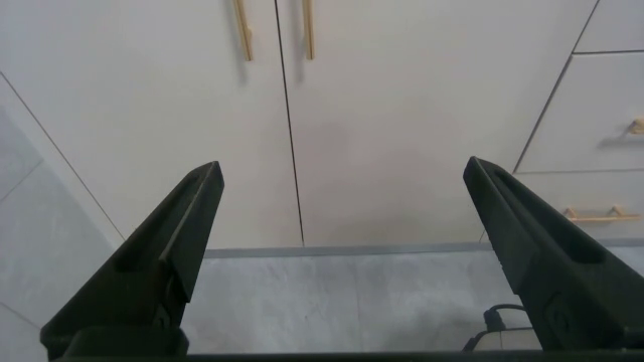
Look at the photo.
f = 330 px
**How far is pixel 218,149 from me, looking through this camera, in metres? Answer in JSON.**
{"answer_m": 0.532}

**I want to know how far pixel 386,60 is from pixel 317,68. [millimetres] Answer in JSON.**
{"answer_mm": 95}

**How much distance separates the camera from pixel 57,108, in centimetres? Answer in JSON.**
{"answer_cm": 47.4}

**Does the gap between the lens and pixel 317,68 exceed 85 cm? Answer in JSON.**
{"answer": false}

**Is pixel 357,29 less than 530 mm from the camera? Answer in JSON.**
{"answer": true}

